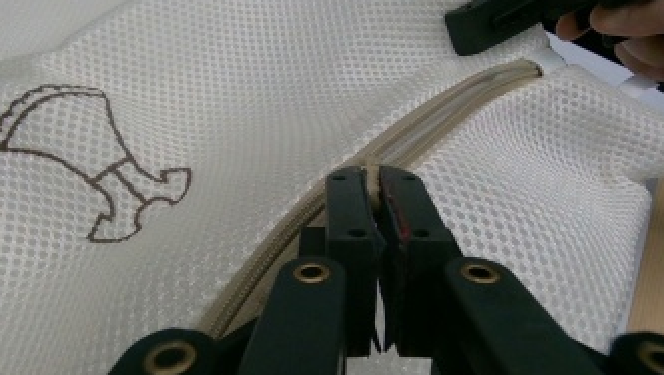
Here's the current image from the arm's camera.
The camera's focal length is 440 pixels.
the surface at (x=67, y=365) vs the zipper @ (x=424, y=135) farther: zipper @ (x=424, y=135)
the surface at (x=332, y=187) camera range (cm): 10
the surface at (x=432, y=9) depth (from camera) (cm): 21
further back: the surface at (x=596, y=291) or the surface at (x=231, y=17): surface at (x=231, y=17)
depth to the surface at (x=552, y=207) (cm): 17
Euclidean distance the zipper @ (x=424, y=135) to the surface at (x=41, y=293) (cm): 15
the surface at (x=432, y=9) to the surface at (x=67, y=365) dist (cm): 21
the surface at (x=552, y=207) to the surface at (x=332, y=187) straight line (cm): 11
